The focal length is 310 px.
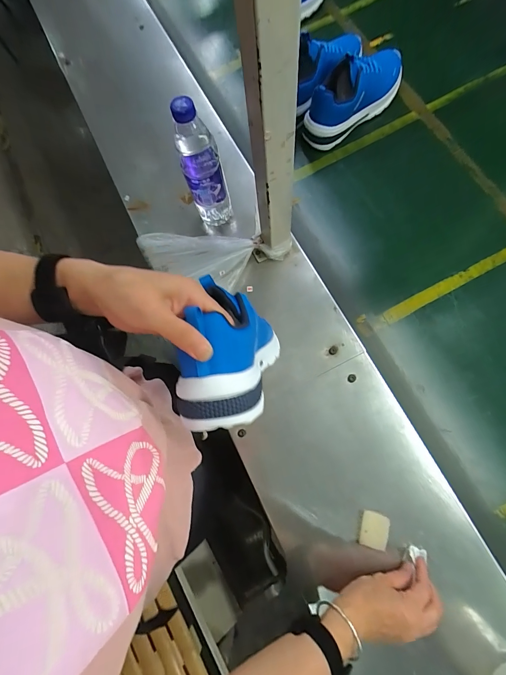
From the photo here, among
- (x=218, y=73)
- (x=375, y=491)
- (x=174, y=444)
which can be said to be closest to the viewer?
(x=174, y=444)

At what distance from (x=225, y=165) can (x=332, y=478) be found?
2.119 feet

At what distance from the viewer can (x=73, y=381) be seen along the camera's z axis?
0.230 meters

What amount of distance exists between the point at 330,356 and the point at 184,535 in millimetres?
337

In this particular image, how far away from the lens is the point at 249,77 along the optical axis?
31.1 centimetres

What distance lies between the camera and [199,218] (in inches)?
24.55

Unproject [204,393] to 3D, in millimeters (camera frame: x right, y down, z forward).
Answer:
(-42, 48, 272)

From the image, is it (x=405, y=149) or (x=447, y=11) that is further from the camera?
(x=447, y=11)

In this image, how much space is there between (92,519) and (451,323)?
60.2 cm

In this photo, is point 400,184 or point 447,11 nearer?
point 400,184

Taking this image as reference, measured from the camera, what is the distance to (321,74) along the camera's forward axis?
64.2 centimetres

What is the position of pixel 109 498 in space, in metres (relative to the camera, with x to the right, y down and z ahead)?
(-0.098, 0.110, 0.214)

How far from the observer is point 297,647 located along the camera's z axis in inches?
12.92

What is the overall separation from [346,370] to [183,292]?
1.153ft

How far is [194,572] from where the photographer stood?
914 millimetres

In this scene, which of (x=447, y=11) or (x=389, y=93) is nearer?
(x=389, y=93)

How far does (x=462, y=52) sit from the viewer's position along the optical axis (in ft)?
2.907

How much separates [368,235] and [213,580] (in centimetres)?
102.1

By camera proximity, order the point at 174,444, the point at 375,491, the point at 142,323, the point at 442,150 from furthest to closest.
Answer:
the point at 442,150
the point at 375,491
the point at 174,444
the point at 142,323

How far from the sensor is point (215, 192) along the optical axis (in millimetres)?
529

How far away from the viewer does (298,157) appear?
29.41 inches

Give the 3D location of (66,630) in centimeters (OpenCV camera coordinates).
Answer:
(-9.6, 15.0, 16.1)

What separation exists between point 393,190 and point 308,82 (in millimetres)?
277
